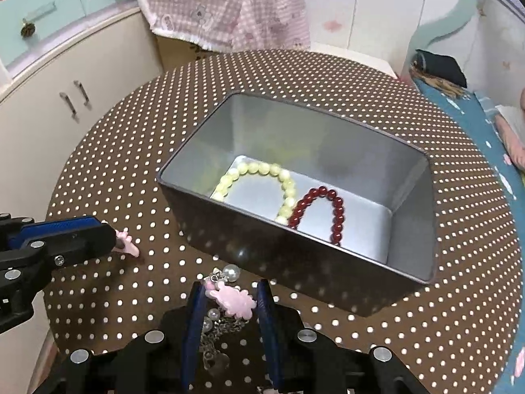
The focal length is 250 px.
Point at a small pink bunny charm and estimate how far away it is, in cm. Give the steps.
Pixel: (238, 305)
Edge pixels: (225, 314), (235, 288)
Apparent size = sqrt((235 - 225)**2 + (314 - 288)**2) = 28 px
Physical size ~ 1.4 cm
Distance from the camera = focal length * physical size / apparent size = 250 * 1.4 / 28 = 12.5 cm
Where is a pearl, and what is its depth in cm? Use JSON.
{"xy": [231, 272], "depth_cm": 15.6}
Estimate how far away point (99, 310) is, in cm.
15.7
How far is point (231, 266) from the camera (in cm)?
16.0
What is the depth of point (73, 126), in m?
0.66
